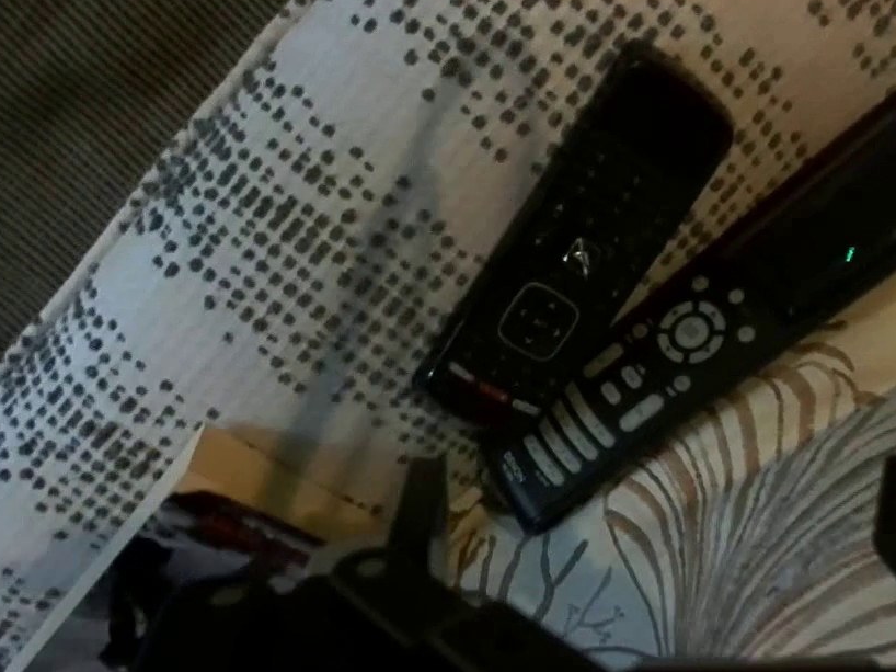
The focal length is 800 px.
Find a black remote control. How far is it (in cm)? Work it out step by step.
Pixel: (640, 152)
Edge pixels: (466, 419), (687, 80)
Span in pixels = sqrt((687 - 466)^2 + (419 - 80)^2) = 405 px
Real span ≈ 15.2 cm
Distance = focal length * real span / span in pixels = 800 * 15.2 / 405 = 30.0 cm
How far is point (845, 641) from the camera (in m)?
0.240
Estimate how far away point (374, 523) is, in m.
0.347
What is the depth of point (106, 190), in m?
0.453
